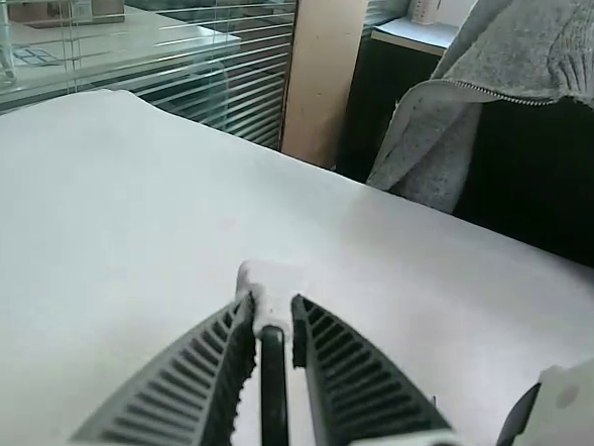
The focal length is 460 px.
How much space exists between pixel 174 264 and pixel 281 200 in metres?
0.099

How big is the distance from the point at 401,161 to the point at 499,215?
11.3cm

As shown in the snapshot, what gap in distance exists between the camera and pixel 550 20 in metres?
0.302

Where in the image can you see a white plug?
(266, 283)

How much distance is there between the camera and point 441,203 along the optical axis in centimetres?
40.0

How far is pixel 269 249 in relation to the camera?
0.961ft

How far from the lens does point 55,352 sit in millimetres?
212

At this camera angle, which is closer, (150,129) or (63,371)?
(63,371)

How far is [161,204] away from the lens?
303mm

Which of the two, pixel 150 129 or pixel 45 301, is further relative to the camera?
pixel 150 129

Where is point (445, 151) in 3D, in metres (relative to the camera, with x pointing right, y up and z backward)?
(0.122, 0.058, -0.380)

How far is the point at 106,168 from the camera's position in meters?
0.318

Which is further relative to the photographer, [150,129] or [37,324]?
[150,129]

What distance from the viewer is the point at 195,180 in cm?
33.0

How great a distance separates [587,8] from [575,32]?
0.016 meters

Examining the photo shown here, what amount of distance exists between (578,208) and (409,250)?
0.172 m

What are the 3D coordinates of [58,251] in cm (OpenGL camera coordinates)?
(-13.5, -1.6, -25.6)

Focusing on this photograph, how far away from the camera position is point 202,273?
266 mm
